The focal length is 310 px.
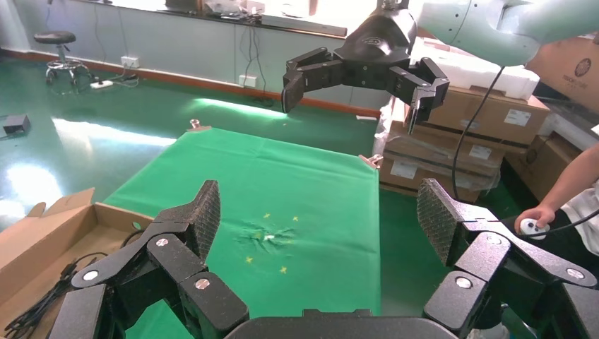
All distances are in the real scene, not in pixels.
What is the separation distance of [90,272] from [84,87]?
3.932 metres

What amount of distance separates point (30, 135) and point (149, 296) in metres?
3.073

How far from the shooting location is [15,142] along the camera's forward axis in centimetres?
227.1

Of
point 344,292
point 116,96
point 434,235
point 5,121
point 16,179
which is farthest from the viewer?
point 116,96

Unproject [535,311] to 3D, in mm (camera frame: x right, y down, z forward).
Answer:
(76, 45, 98)

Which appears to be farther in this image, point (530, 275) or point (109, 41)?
point (109, 41)

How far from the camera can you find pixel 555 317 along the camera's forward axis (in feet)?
0.289

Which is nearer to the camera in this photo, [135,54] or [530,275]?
[530,275]

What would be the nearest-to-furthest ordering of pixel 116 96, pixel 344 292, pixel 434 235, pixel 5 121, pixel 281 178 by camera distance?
pixel 434 235 < pixel 344 292 < pixel 281 178 < pixel 5 121 < pixel 116 96

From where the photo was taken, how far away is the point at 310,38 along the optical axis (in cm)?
282.8

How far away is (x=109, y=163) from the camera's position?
7.047ft

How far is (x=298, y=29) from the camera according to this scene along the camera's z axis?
2.819 meters

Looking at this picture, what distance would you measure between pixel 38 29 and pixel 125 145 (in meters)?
2.416

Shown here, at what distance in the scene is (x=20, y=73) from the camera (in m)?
3.417

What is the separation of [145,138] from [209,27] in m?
1.319

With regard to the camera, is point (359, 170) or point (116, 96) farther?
point (116, 96)

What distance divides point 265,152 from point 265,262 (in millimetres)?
389

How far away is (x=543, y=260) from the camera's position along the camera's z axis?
0.317 ft

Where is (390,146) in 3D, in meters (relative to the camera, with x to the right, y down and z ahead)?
(0.552, -0.163, 1.871)

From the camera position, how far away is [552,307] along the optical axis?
90 millimetres

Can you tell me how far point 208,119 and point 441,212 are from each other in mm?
2872

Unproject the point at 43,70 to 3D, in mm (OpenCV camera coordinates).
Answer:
(-2961, -1181, 3510)

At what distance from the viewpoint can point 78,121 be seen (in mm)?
2599
